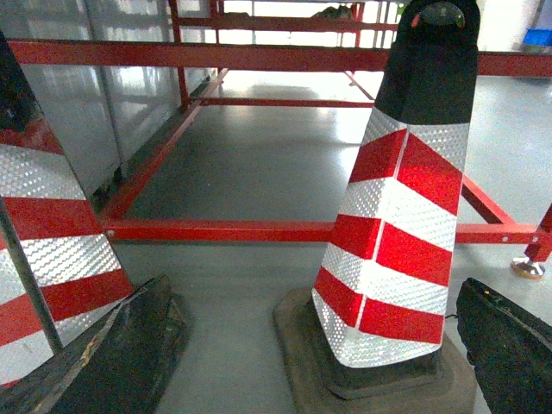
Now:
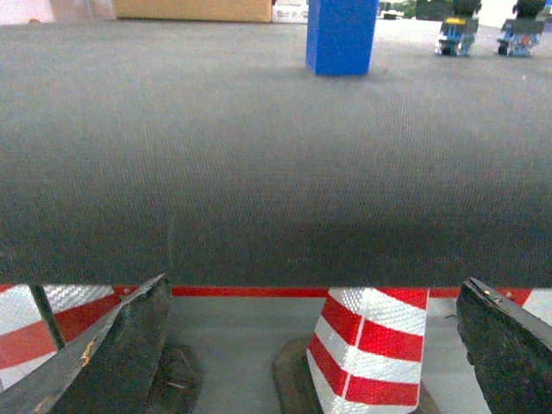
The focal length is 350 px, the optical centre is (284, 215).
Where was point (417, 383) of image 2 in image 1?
[442, 314]
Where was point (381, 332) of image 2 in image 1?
[404, 241]
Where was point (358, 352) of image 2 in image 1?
[375, 267]
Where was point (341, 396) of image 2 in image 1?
[355, 326]
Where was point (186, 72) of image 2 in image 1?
out of view
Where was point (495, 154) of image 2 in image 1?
out of view
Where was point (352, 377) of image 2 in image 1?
[368, 301]
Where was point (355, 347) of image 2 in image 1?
[373, 260]
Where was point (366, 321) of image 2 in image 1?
[386, 225]
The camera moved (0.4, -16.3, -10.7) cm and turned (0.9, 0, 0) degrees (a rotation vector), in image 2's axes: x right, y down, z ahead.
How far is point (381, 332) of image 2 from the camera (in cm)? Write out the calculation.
Same point in image 1: (404, 241)
Lens distortion: small
Without the rotation = (404, 241) rotated by (-0.9, 0, 0) degrees = (404, 247)
Shift in y = 247 - 332 = -85 px
Pixels from centre = 247 - 215 = 32 px
Depth = (focal length * move down - pixels from centre * move ahead) / shift = (350 * (-16.3) - 32 * (-10.7)) / (-85) = (-5705 - (-342.4)) / (-85) = -5362.6 / (-85) = 63.1 cm
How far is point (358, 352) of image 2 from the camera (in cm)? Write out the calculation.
Same point in image 1: (375, 267)
Lens distortion: small
Without the rotation = (375, 267) rotated by (-0.9, 0, 0) degrees = (375, 273)
Shift in y = 273 - 352 = -79 px
Pixels from centre = 273 - 215 = 58 px
Depth = (focal length * move down - pixels from centre * move ahead) / shift = (350 * (-16.3) - 58 * (-10.7)) / (-79) = (-5705 - (-620.6)) / (-79) = -5084.4 / (-79) = 64.4 cm
